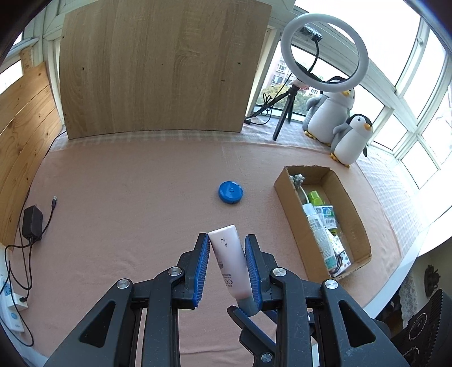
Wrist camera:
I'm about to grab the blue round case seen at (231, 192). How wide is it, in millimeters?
52 millimeters
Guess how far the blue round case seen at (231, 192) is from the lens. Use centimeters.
35.3 centimeters
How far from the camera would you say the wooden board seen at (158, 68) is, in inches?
12.6 inches
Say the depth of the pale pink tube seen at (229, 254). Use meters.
0.117 meters
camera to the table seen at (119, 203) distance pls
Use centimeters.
29.4 centimeters
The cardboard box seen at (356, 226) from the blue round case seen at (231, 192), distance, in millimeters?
320 millimeters
